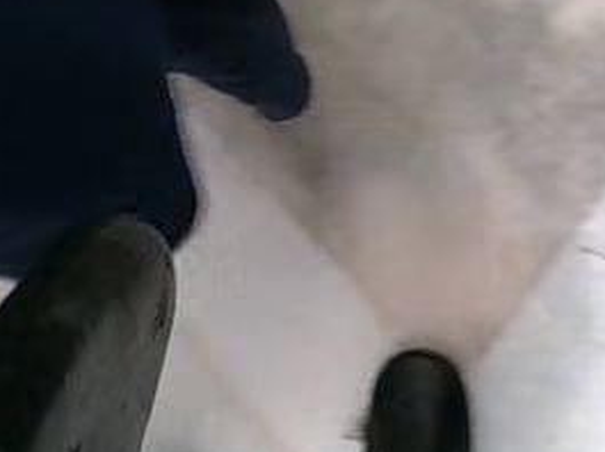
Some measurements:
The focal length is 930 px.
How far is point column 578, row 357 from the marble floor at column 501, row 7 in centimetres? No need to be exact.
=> 23 cm
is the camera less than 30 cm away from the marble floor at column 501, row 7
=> nope
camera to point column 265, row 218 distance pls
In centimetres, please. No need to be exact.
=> 64 cm
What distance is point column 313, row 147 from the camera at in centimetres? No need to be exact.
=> 63 cm
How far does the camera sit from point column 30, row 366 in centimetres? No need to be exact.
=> 7 cm
